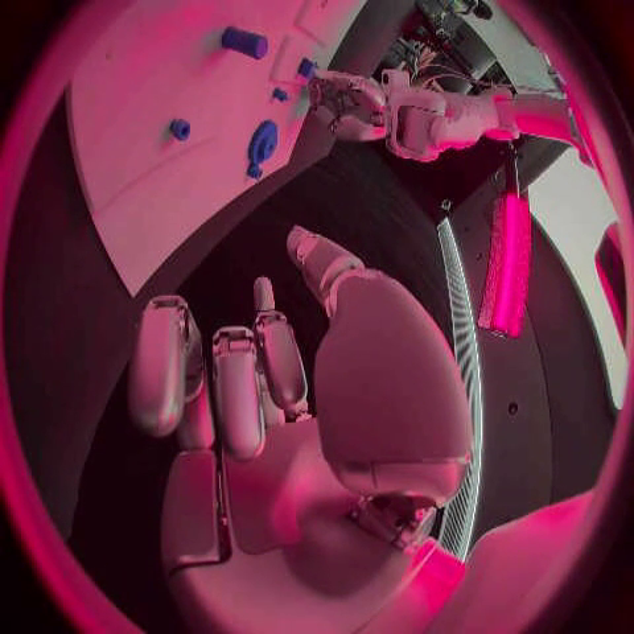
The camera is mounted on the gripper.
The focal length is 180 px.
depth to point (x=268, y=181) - 14.9 in.
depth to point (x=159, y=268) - 7.2 in.
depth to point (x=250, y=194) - 13.4 in.
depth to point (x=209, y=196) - 8.0 in.
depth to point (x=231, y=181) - 9.2 in.
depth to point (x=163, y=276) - 7.9 in.
